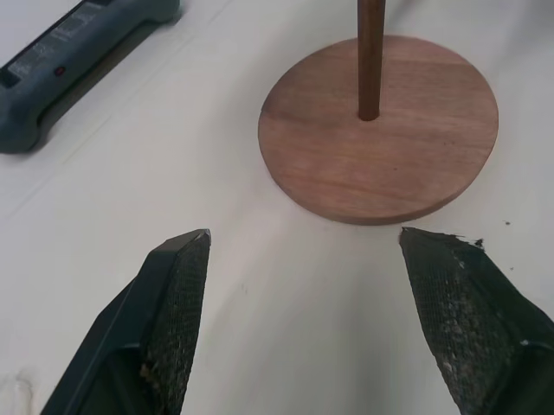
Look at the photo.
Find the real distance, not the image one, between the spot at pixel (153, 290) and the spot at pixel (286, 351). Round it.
The distance is about 12 cm.
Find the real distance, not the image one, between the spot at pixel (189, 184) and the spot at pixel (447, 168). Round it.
The distance is about 16 cm.
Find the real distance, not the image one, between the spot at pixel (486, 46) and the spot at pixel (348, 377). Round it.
The distance is about 22 cm.
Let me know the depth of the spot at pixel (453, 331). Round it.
Roughly 7 cm from the viewpoint.
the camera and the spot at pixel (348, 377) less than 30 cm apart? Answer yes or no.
Yes.
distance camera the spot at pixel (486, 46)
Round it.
Close to 22 cm.
